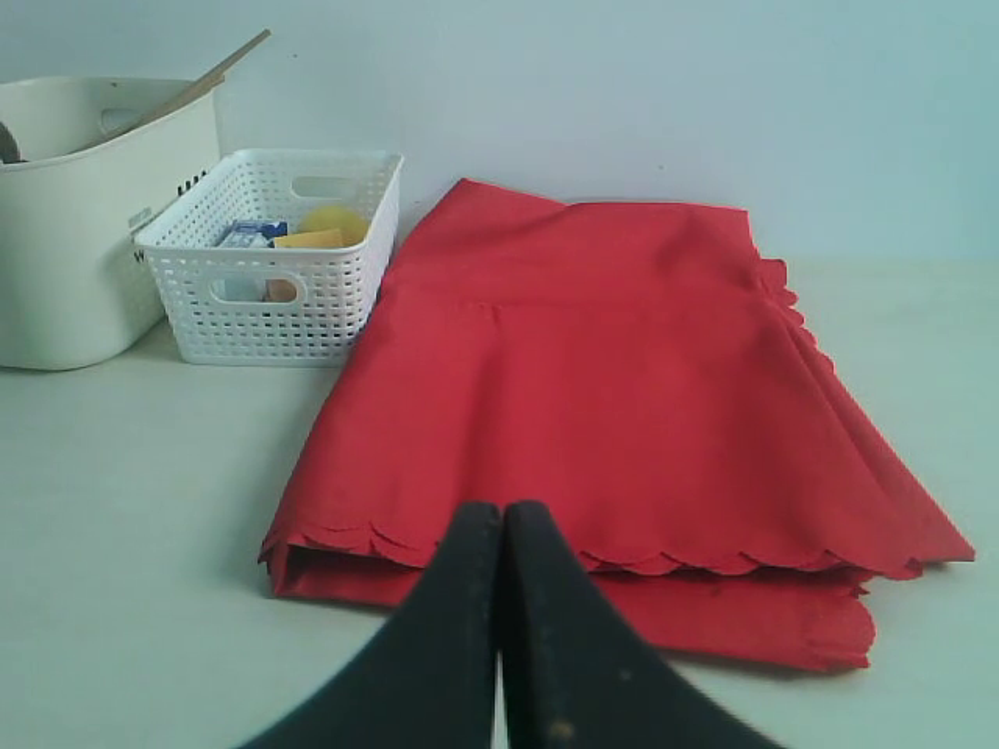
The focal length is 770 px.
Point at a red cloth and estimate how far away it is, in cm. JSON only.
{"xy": [609, 362], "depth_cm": 49.9}
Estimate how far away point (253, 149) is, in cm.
66.3
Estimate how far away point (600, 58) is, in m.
0.60
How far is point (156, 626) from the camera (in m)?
0.34
